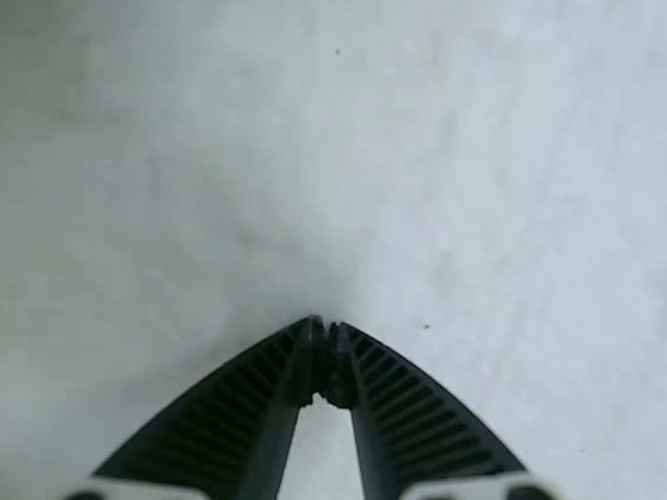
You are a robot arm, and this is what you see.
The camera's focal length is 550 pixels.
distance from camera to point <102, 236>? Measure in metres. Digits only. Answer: 0.121
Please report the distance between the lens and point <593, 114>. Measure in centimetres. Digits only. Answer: 13.2
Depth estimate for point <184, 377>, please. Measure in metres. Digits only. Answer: 0.129
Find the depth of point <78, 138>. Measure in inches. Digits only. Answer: 4.6
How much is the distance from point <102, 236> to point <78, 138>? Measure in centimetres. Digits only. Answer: 2.1
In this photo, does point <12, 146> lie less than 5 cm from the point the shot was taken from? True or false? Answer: false
